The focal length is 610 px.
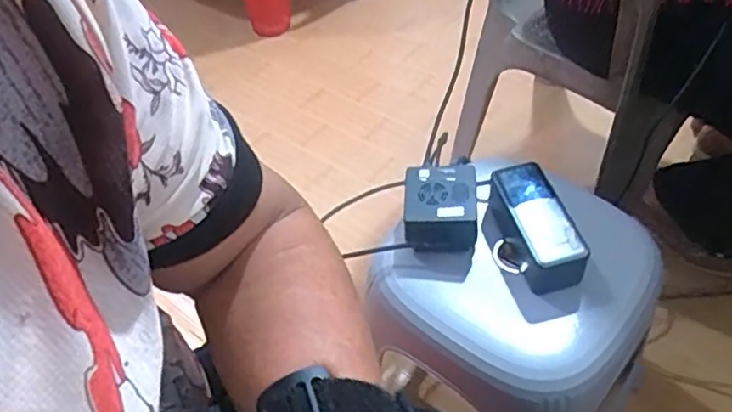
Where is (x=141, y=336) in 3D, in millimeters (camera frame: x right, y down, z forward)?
(-85, 50, 234)

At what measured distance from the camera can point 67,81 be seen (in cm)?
18.1

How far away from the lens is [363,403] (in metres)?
0.24

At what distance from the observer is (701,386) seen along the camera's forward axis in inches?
32.05

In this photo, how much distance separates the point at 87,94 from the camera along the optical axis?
0.18m

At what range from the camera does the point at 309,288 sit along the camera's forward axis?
28.0 cm

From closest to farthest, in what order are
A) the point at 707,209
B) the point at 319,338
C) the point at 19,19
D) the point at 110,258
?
the point at 19,19 < the point at 110,258 < the point at 319,338 < the point at 707,209

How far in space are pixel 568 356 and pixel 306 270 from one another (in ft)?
1.18

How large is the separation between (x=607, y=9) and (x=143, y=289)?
2.081ft

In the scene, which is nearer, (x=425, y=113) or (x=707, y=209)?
(x=707, y=209)

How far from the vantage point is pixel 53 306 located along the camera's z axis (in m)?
0.18

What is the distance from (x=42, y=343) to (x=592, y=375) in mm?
476

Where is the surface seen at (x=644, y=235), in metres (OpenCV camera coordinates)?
(0.282, 0.030, 0.610)

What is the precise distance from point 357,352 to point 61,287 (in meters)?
0.12

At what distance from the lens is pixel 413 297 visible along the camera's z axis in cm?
60.3

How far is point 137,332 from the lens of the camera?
23.2 centimetres

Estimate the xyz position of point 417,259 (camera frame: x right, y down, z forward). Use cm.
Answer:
(5.2, 5.4, 61.4)

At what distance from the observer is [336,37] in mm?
1422

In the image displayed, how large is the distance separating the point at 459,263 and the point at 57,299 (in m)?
0.47

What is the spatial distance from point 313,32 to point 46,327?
4.330 ft

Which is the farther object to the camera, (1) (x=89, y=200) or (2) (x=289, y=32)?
(2) (x=289, y=32)

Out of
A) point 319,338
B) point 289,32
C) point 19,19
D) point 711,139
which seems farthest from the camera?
point 289,32

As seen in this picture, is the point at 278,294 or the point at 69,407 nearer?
the point at 69,407
